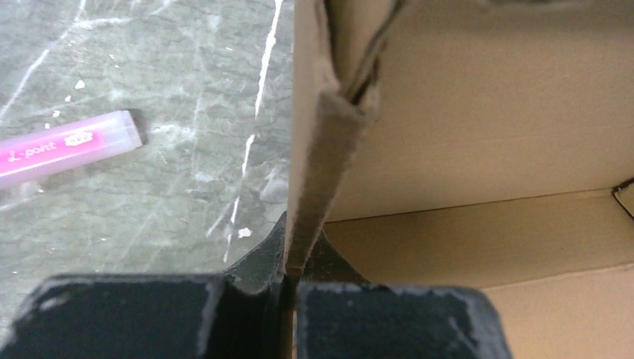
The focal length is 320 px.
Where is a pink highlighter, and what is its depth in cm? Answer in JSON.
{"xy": [40, 153], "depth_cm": 16.4}
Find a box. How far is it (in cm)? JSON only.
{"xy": [478, 89], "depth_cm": 13.4}
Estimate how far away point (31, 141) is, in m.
0.164
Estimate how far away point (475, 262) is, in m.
0.212
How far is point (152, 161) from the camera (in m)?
0.193
